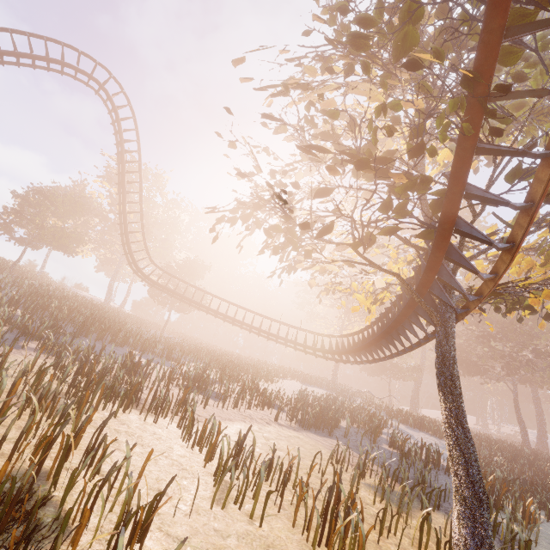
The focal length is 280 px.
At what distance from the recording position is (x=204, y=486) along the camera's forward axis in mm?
6445

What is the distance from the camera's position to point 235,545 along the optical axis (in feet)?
16.4

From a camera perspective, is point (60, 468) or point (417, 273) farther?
point (417, 273)

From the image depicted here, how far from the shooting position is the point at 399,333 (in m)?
12.6

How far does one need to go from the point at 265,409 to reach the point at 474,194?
45.1ft

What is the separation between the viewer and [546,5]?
4.54 m

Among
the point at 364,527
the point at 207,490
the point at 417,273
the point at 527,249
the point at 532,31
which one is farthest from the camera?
the point at 527,249

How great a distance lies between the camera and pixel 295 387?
30.5 m

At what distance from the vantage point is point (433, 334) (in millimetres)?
10953

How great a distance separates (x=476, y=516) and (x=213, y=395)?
37.4 feet

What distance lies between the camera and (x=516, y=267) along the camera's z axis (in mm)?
13289

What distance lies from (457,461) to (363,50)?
32.8 ft

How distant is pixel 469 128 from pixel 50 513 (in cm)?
930

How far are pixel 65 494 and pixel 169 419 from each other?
466 centimetres

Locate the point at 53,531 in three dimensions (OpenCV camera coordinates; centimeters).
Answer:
(-317, 367, 393)

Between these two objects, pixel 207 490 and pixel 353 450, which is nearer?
pixel 207 490

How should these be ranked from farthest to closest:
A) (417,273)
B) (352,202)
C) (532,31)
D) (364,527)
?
(352,202)
(417,273)
(364,527)
(532,31)

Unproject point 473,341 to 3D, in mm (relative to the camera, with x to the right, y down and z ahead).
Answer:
(29277, 9801, 40469)

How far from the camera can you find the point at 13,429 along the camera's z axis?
6.24 m

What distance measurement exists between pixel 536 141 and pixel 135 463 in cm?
1197

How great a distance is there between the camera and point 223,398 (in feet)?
47.8

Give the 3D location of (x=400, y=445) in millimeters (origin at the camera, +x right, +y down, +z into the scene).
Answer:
(6771, 9174, 14789)

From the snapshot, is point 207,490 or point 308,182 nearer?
point 207,490
